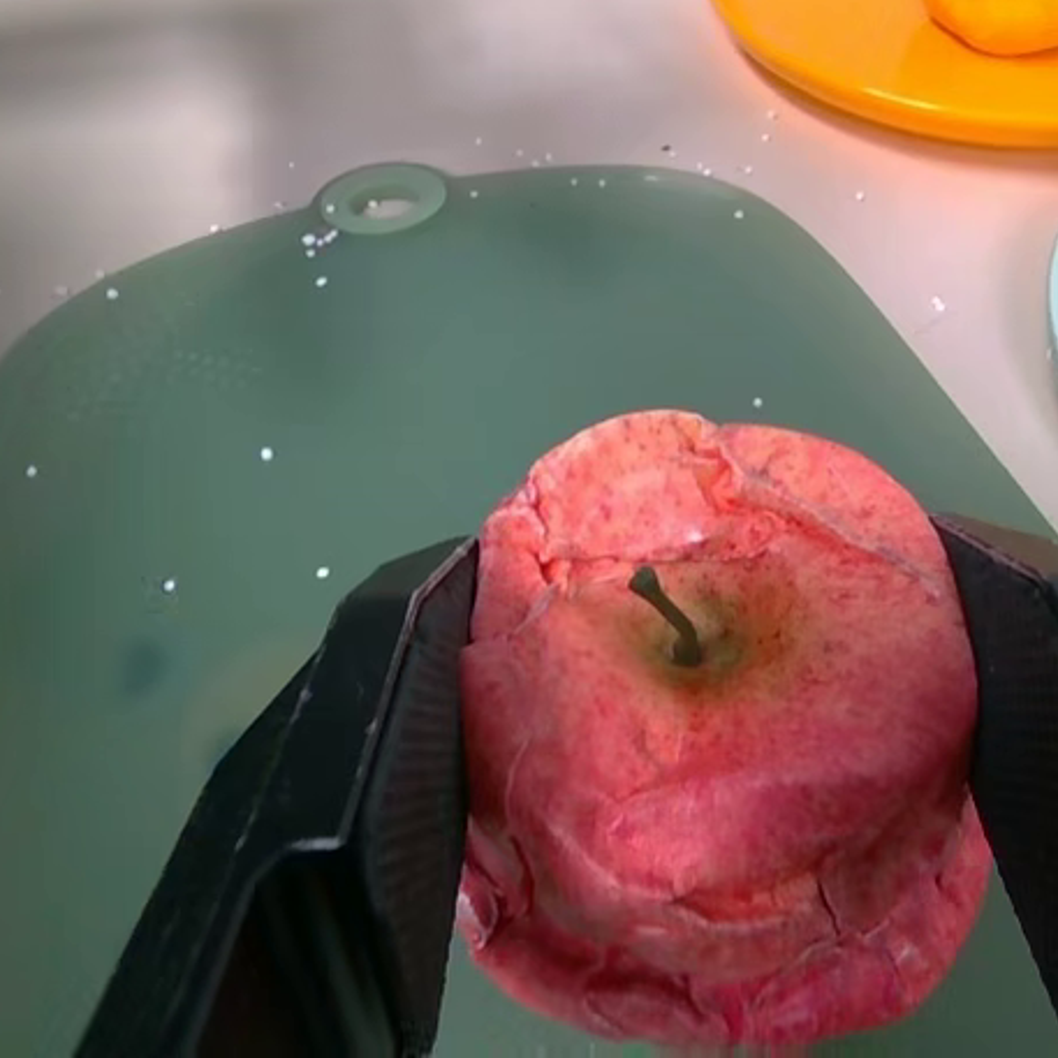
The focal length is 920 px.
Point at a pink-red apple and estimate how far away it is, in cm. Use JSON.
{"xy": [728, 848], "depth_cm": 7.1}
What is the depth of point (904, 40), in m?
0.298
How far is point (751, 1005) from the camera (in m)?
0.074
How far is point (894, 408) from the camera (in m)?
0.199
